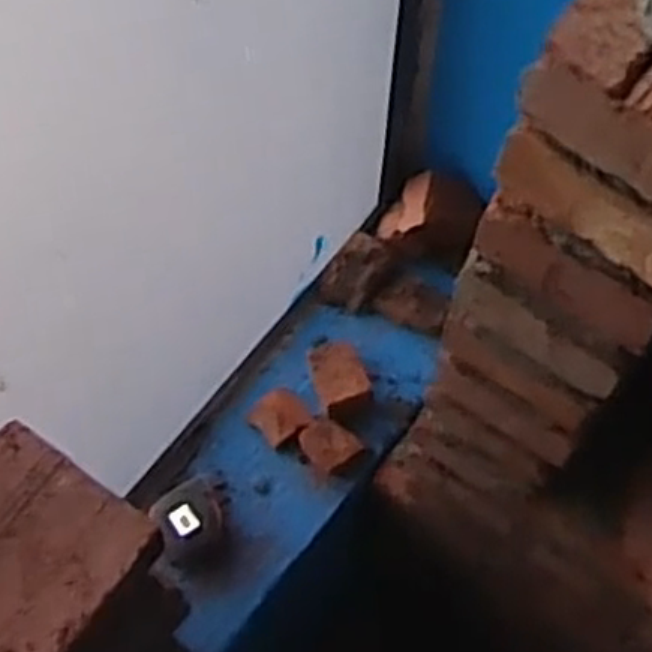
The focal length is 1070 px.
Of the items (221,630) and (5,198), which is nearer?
(5,198)

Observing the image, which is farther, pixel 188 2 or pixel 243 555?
pixel 243 555

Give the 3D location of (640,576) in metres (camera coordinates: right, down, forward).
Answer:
(0.220, 0.175, 0.751)

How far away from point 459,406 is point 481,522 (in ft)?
0.59

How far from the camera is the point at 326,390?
1.02 meters

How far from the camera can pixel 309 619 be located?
1.38 meters

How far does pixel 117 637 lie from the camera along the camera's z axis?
1.925 feet

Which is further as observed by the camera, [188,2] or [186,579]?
[186,579]

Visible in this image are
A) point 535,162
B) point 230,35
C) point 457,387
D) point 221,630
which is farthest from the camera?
point 221,630

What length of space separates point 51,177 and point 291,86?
0.799 feet

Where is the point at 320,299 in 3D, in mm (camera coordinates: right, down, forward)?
(-6, -27, 1084)

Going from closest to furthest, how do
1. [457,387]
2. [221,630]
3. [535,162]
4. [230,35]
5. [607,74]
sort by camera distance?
[607,74] → [535,162] → [230,35] → [457,387] → [221,630]

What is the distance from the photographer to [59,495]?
22.16 inches

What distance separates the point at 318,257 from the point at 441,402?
328 mm

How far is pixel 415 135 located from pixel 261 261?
22.3 centimetres

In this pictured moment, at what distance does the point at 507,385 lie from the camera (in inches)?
26.53

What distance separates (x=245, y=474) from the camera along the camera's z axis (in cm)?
100.2

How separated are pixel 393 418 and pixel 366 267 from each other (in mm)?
152

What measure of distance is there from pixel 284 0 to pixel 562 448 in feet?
1.11

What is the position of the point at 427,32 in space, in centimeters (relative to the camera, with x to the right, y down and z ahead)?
(8.8, -25.4, 92.9)

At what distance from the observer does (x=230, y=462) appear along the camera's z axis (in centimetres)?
101.2

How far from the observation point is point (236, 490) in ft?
3.26

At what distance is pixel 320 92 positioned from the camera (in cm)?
81.9
